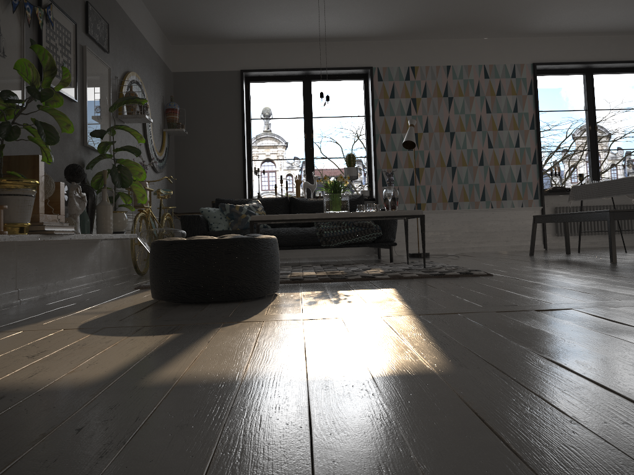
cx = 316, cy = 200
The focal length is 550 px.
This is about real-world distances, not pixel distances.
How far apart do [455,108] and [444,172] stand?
2.98ft

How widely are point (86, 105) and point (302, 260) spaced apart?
3.54 meters

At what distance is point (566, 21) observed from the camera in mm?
7175

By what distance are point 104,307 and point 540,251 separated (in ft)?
19.4

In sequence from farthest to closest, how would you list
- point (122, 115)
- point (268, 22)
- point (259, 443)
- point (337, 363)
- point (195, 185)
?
point (195, 185)
point (268, 22)
point (122, 115)
point (337, 363)
point (259, 443)

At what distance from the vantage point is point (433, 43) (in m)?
7.69

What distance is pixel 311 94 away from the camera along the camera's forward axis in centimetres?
779

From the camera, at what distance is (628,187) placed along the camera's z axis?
5.38m

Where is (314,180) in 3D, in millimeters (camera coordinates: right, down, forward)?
(-39, -267, 7600)

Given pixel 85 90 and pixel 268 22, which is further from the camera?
pixel 268 22

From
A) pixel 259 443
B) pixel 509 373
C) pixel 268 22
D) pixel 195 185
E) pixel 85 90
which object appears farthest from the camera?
pixel 195 185

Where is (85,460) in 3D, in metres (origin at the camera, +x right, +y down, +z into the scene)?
(-0.37, 0.42, 0.87)

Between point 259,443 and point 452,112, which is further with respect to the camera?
point 452,112

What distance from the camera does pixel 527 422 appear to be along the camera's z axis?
3.19 ft

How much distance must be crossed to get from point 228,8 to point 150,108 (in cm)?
148

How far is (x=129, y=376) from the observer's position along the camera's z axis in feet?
4.60

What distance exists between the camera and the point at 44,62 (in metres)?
2.73

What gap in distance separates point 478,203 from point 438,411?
684 cm

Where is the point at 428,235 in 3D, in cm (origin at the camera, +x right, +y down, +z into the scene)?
(154, 49, 752)

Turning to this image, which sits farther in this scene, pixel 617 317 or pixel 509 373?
pixel 617 317

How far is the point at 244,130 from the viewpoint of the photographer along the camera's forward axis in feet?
24.6

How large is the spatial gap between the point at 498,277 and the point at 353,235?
2.17m

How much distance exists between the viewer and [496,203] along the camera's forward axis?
7589mm
